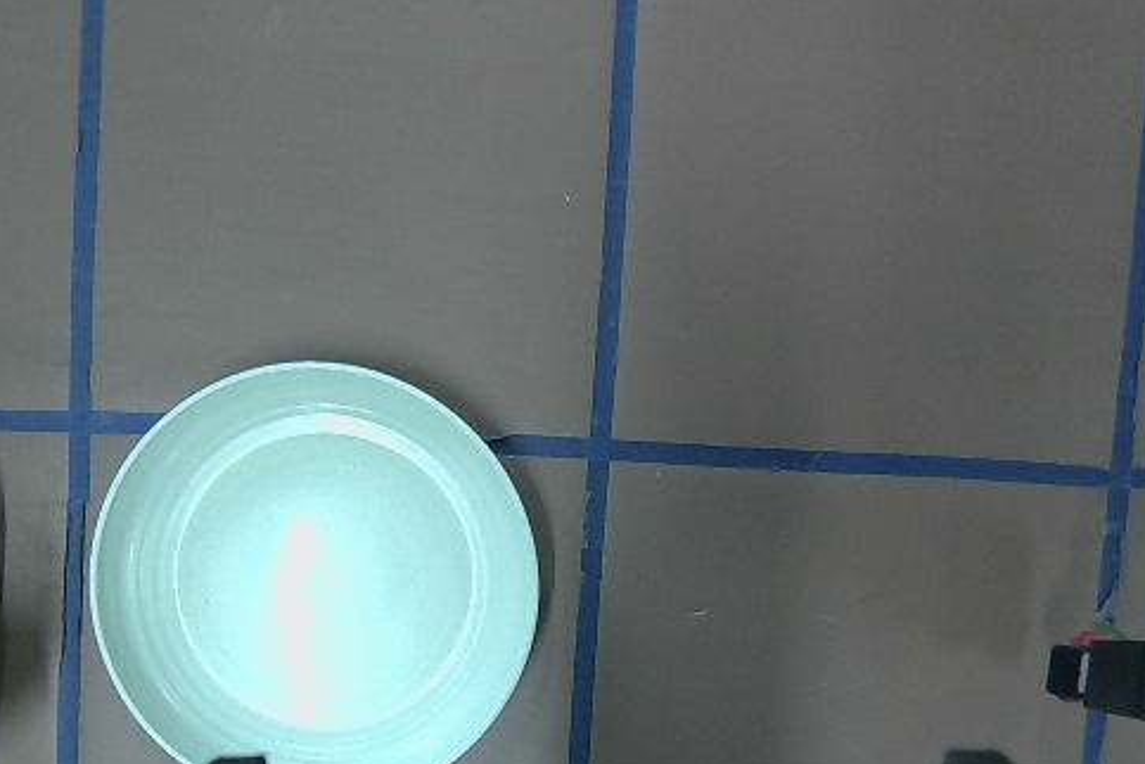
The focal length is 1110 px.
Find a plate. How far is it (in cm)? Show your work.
Position in the image: (311, 565)
Opposite edges: (91, 584), (536, 584)
Apparent size = 536 - 91 = 445 px
True size ≈ 19.8 cm
Distance = focal length · true size / apparent size = 1110 · 19.8 / 445 = 49.4 cm
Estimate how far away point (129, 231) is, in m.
0.51
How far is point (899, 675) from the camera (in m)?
0.52
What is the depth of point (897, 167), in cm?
50.1
